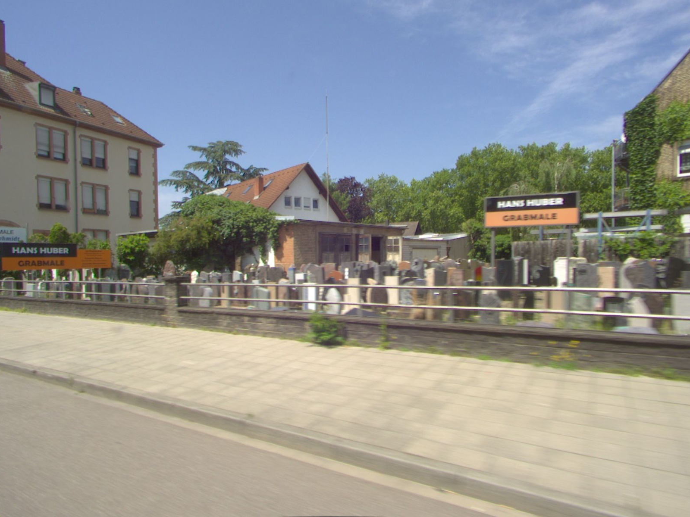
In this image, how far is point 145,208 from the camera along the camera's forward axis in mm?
35183

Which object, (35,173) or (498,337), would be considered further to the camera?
(35,173)

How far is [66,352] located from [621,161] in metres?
34.7

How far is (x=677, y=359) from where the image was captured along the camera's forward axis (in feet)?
15.6

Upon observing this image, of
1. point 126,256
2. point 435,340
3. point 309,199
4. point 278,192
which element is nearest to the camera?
point 435,340

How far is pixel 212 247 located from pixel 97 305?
1236cm

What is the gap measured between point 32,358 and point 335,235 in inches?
722

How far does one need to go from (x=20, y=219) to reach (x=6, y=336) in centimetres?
2350

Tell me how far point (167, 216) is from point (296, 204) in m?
40.9

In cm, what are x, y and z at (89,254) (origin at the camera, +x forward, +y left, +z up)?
(1775, 1097, 18)

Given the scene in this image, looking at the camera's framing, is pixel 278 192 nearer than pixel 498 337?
No

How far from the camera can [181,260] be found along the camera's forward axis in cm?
2372

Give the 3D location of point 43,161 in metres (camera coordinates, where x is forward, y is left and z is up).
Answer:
(28.07, 20.46, 6.29)

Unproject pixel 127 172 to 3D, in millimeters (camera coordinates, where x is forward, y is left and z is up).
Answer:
(33600, 17597, 6690)

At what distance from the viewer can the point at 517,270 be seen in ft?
46.4

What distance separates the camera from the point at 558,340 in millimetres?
5323

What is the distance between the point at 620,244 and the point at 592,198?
69.2m

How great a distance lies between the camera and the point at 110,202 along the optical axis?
3234cm

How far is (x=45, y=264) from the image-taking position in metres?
16.4

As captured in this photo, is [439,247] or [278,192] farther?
[278,192]

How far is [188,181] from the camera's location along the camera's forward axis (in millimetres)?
78481

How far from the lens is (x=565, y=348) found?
17.3ft

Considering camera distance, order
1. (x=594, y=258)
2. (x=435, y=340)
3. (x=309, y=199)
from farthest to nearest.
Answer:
(x=309, y=199) > (x=594, y=258) > (x=435, y=340)
